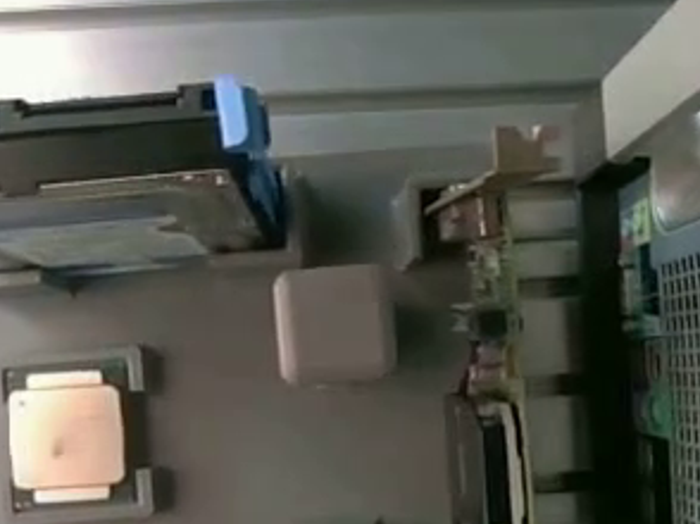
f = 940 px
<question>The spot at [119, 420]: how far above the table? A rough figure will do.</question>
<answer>2cm.</answer>
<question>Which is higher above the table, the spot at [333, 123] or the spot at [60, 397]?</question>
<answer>The spot at [60, 397].</answer>
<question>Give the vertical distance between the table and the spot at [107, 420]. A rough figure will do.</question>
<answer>2cm.</answer>
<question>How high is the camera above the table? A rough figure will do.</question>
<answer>38cm.</answer>
